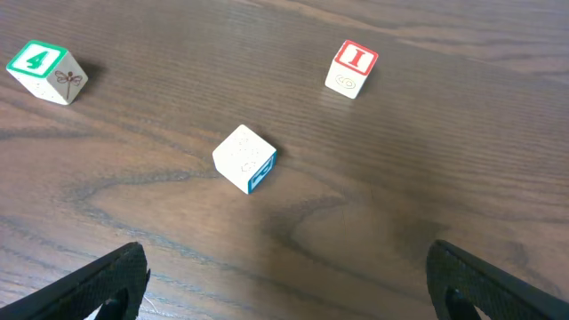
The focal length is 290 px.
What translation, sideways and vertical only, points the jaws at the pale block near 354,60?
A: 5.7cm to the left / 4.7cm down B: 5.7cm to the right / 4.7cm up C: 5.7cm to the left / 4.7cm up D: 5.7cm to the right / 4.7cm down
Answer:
B
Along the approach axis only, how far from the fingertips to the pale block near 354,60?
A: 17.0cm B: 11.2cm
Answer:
A
